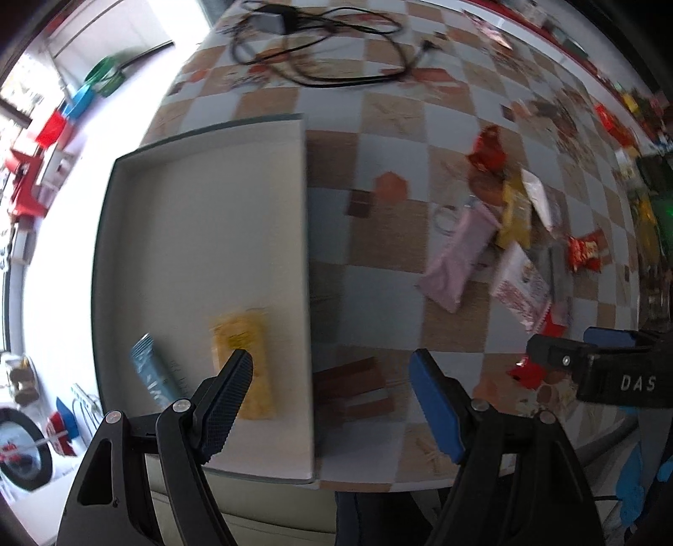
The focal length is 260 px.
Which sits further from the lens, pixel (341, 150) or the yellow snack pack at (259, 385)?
pixel (341, 150)
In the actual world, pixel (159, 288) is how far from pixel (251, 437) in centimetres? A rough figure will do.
15 centimeters
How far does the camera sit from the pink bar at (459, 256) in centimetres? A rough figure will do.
18 centimeters
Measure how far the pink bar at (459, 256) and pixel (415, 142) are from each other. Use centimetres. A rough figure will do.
11 centimeters
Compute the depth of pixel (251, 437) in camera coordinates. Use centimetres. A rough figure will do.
18 centimeters
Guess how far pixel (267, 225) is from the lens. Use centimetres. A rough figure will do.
20 centimeters
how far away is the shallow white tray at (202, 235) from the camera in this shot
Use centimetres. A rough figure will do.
20 centimeters
